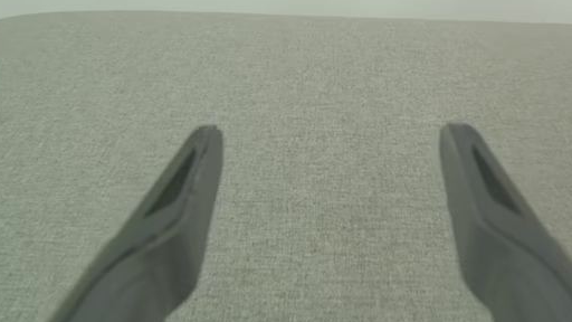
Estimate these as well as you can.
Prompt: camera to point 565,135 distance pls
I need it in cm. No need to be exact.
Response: 29 centimetres

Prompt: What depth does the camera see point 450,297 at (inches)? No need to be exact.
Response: 8 inches

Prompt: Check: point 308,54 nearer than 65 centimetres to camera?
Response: Yep

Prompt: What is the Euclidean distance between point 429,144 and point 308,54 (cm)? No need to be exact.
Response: 14 centimetres

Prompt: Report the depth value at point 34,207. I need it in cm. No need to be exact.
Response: 27 centimetres

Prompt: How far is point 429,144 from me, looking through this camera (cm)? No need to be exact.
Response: 29 centimetres

